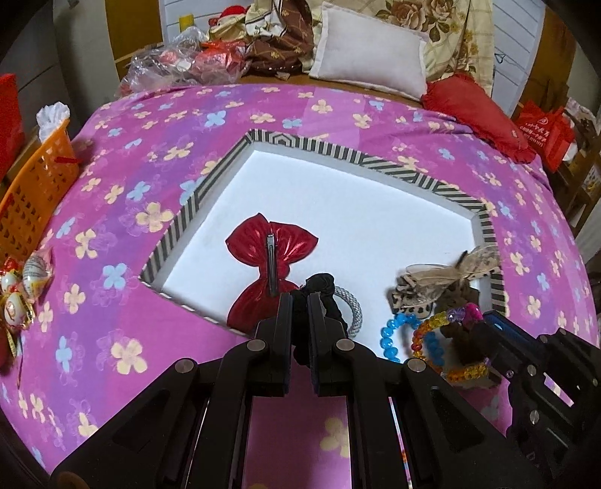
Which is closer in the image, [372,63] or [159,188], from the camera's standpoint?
[159,188]

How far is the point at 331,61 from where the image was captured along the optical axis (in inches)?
22.09

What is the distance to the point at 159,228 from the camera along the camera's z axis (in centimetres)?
22.8

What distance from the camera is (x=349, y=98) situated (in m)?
0.415

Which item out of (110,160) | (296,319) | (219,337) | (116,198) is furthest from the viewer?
(110,160)

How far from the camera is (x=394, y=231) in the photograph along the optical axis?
237 mm

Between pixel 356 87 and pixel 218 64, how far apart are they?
1.425 feet

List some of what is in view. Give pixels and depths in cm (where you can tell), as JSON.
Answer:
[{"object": "black scrunchie", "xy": [319, 288]}, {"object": "leopard ribbon bow", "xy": [436, 282], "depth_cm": 17.1}, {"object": "grey hair tie", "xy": [355, 309]}, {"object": "red cushion", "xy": [477, 113]}, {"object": "red bow clip", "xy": [272, 256], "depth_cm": 19.1}, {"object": "orange basket", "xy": [34, 199]}]

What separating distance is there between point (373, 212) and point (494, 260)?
0.492ft

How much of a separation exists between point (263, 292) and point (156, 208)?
0.166 metres

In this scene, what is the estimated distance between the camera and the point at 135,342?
0.161 m

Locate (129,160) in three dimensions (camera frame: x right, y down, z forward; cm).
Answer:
(-28.3, -14.5, 29.6)

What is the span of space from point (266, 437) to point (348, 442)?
2.51 inches

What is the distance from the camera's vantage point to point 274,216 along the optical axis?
0.784 ft

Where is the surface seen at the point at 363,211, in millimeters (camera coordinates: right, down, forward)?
(73, -38, 249)

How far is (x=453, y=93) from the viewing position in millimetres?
487

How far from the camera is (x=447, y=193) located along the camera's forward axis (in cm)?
24.4

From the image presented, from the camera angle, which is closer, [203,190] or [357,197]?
[203,190]
